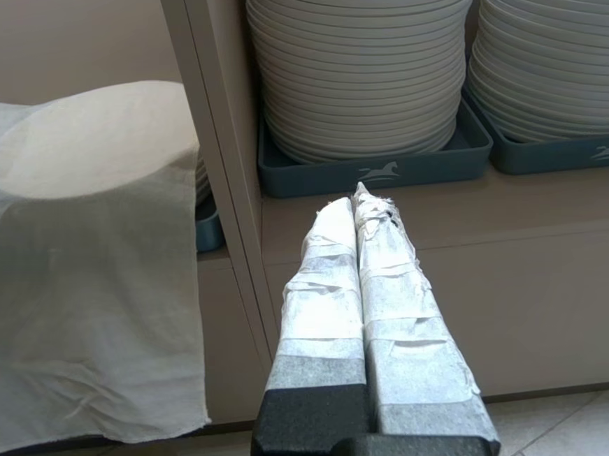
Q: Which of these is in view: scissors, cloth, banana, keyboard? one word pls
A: Cloth
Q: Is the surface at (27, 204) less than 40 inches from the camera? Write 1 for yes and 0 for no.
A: 1
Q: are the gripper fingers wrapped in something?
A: Yes, they're wrapped in a white tape-like material.
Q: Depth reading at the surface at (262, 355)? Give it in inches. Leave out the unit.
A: 22.0
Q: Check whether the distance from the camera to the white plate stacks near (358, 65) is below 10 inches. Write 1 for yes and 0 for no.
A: 0
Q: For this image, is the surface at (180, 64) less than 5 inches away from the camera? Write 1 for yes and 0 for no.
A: 0
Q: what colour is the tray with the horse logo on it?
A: It's a dark blue-teal.
